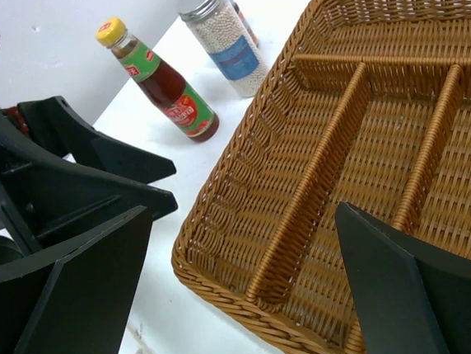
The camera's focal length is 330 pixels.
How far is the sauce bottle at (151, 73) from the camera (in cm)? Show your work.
Actual span ≈ 19.0 cm
Edges: (102, 24), (212, 134)
Apparent span = √((212 − 102)² + (134 − 24)²) = 156 px
Distance = focal length × actual span / apparent span = 330 × 19.0 / 156 = 40.2 cm
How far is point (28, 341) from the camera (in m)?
0.07
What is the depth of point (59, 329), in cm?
8.0
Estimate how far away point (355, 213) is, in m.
0.12
